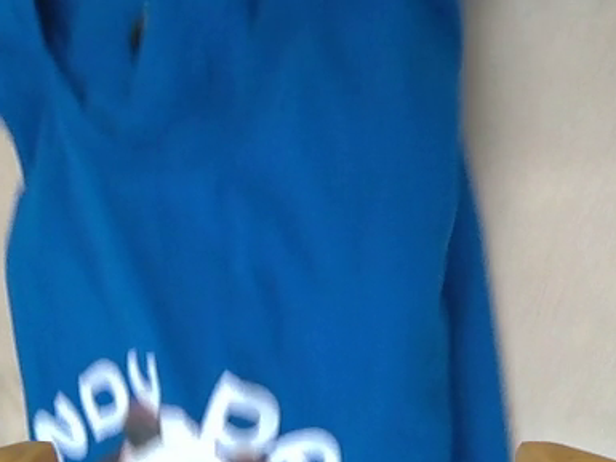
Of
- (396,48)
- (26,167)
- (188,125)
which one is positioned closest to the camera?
(396,48)

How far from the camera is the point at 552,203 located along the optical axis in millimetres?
207

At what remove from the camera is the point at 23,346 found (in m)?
0.296

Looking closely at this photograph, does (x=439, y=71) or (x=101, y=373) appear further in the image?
(x=101, y=373)

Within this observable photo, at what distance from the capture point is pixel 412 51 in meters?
0.194

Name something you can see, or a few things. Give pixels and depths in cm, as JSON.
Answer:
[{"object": "shirt", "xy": [253, 234], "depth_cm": 21.9}]

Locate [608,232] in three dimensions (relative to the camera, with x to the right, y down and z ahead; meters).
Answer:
(0.094, 0.001, 0.200)

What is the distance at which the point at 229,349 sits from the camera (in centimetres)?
23.0

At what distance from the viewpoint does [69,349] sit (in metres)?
0.276

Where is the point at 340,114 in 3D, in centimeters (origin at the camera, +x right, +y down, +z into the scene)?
(1.0, -3.7, 20.1)

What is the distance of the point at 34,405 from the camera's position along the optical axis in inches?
11.70

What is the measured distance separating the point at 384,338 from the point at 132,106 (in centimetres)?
13.8

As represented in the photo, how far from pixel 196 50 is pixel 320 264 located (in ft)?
0.315

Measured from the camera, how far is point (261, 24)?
220 mm

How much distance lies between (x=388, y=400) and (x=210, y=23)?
0.148m

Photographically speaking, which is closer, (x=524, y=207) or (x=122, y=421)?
(x=524, y=207)

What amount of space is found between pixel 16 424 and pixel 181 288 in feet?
0.598

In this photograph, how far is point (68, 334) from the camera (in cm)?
27.5
